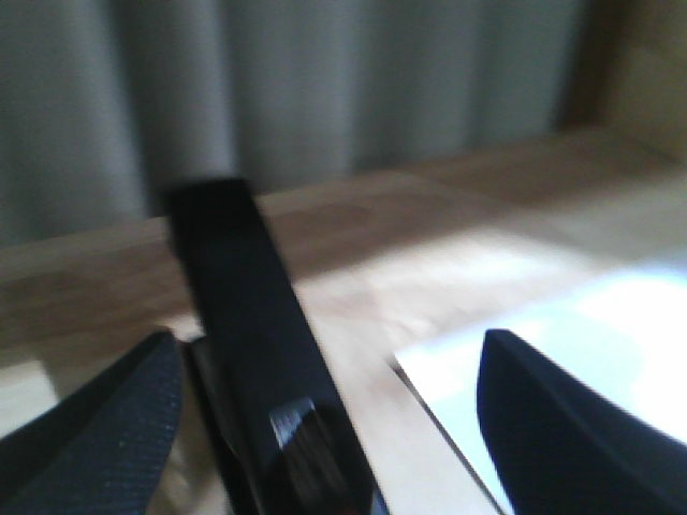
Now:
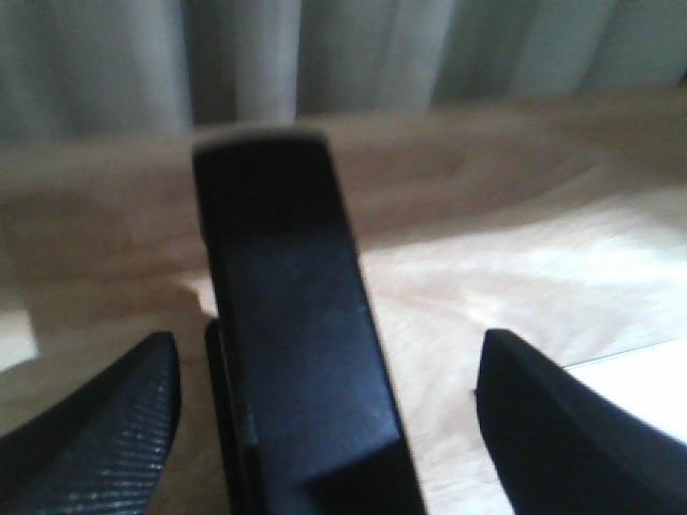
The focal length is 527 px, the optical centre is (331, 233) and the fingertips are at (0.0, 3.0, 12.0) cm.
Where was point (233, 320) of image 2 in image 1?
[204, 298]
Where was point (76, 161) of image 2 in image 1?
[62, 252]
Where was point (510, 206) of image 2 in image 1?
[405, 238]
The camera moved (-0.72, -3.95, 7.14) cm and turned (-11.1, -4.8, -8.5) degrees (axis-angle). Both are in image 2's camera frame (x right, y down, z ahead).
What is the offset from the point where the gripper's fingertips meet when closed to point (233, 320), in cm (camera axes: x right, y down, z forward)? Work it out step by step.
Match in image 1: (204, 298)
Lens distortion: small
Corrected for the turn = (204, 298) rotated by (11.1, 4.8, 8.5) degrees = (250, 180)
Shift in y = 180 − 320 = -140 px
Pixels from centre = 180 − 233 = -53 px
Depth = (focal length × move down − pixels from centre × move ahead) / shift = (527 × (-3.95) − (-53) × 7.14) / (-140) = (-2081.65 − (-378.42)) / (-140) = -1703.23 / (-140) = 12.2 cm
Right of the camera = (x − centre x) × depth / focal length = (233 − 331) × 12.2 / 527 = -2.3 cm
Down from the camera = (y − centre y) × depth / focal length = (320 − 233) × 12.2 / 527 = 2.0 cm
From the fingertips = (right, down, depth) − fingertips = (-2.3, 2.0, 12.2) − (0.0, 3.0, 12.0) = (-2.3, -1.0, 0.2) cm
Between the fingers? maybe
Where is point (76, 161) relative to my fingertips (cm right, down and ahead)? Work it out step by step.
Match in image 1: (62, 252)
Lens distortion: small
Corrected for the turn = (62, 252) rotated by (11.1, 4.8, 8.5) degrees = (119, 114)
Shift in y = 114 − 161 = -47 px
Pixels from centre = 114 − 233 = -119 px
Depth = (focal length × move down − pixels from centre × move ahead) / shift = (527 × (-3.95) − (-119) × 7.14) / (-47) = (-2081.65 − (-849.66)) / (-47) = -1231.99 / (-47) = 26.2 cm
Right of the camera = (x − centre x) × depth / focal length = (76 − 331) × 26.2 / 527 = -12.7 cm
Down from the camera = (y − centre y) × depth / focal length = (161 − 233) × 26.2 / 527 = -3.6 cm
From the fingertips = (right, down, depth) − fingertips = (-12.7, -3.6, 26.2) − (0.0, 3.0, 12.0) = (-12.7, -6.6, 14.2) cm
Between the fingers? no
